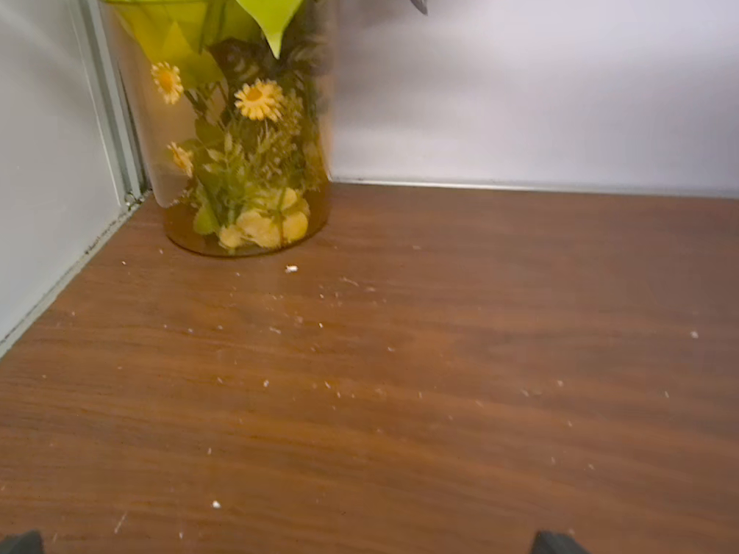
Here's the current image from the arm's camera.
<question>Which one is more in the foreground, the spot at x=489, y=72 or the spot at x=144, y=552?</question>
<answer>spot at x=144, y=552</answer>
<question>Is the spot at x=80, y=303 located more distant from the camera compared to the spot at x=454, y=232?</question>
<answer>No.</answer>
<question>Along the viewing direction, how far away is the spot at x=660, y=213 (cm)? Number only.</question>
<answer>42.7</answer>
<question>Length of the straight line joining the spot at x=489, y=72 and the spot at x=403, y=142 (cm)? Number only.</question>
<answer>9.3</answer>
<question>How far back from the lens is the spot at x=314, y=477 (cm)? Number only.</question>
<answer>22.6</answer>
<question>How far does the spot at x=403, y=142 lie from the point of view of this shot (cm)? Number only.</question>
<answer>50.3</answer>
